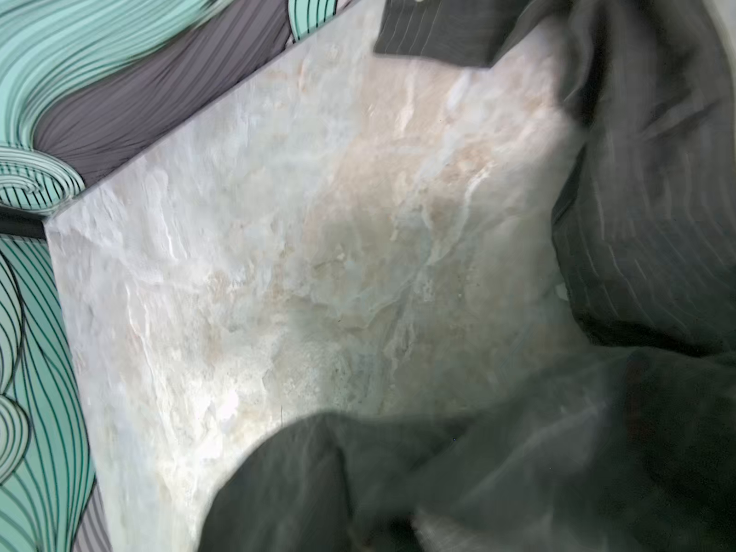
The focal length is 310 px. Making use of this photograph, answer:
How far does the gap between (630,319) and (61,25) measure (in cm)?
48.6

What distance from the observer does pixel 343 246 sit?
29.7 cm

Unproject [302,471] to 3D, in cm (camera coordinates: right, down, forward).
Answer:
(-3.5, 9.8, 16.1)

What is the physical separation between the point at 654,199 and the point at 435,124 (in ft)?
0.542

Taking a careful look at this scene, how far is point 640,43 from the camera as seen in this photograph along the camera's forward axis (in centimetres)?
22.1

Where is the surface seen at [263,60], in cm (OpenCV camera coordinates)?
(-11.6, -22.1, 33.9)

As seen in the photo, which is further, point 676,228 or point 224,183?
point 224,183

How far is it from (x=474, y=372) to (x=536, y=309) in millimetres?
69

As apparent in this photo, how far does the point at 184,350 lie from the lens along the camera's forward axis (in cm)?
34.0

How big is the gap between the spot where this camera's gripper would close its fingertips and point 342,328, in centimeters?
20.1

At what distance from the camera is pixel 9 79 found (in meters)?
0.274

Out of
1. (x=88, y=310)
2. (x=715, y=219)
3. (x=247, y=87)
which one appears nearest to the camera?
(x=715, y=219)

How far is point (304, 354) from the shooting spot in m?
0.301

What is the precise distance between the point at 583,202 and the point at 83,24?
426 mm

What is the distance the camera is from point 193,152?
35.0cm

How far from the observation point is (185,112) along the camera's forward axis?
357mm

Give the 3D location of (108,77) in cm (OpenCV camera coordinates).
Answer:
(-26.3, -18.7, 30.5)

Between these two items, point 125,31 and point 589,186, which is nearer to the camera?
point 589,186

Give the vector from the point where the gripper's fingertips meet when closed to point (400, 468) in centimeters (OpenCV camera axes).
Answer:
(2.9, 8.2, 13.8)

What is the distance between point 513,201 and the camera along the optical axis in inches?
10.27

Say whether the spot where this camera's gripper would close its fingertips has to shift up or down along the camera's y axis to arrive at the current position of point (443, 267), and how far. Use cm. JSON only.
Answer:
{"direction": "up", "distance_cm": 6.0}

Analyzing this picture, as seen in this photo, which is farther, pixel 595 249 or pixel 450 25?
pixel 450 25

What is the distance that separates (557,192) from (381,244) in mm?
146

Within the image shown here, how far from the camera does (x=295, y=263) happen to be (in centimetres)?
30.9

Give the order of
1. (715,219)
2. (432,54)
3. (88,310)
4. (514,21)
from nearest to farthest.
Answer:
(715,219)
(514,21)
(432,54)
(88,310)

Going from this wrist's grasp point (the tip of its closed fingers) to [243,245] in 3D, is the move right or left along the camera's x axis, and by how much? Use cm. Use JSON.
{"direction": "left", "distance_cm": 13.0}

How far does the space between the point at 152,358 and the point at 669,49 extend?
524mm
